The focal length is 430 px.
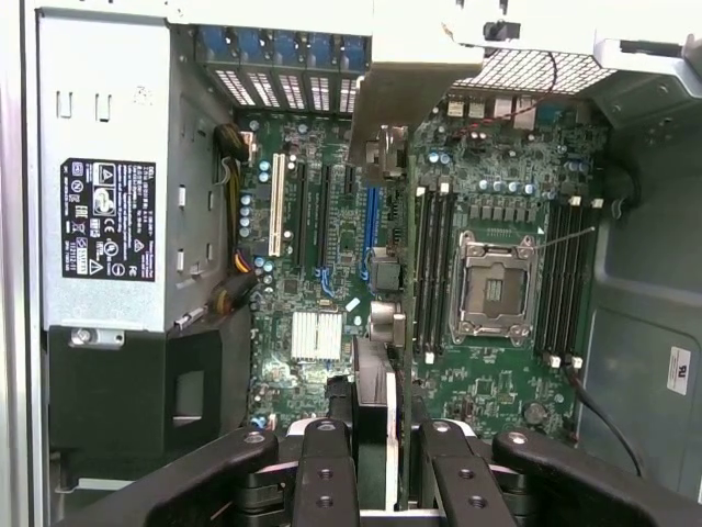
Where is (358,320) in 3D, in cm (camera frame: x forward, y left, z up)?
(38.7, -0.7, -4.6)

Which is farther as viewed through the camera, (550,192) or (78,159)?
(550,192)

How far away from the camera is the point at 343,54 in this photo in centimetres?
25.4

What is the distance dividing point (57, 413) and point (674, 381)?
391mm

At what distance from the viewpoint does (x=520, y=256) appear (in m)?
0.386

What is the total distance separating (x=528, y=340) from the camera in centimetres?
39.7

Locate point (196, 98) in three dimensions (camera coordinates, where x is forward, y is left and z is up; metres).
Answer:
(0.269, 0.096, 0.107)

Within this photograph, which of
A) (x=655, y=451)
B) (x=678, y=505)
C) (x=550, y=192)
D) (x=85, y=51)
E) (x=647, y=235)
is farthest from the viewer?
(x=550, y=192)

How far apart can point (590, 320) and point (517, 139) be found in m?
0.176

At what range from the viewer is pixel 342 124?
1.217ft

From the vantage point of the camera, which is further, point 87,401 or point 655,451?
point 655,451

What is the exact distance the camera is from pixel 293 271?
382 millimetres

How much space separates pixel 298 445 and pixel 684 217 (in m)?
0.313

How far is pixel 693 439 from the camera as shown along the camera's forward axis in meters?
0.271

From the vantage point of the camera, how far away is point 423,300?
38.7 centimetres

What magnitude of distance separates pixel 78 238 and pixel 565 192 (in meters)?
0.374

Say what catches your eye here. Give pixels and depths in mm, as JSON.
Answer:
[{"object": "gpu", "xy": [373, 402], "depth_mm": 120}, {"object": "power supply", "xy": [110, 219], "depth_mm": 231}, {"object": "green motherboard", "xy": [328, 276], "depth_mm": 383}, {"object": "CPU socket", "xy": [495, 287], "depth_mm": 388}]

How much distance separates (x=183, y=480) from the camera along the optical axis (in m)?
0.084
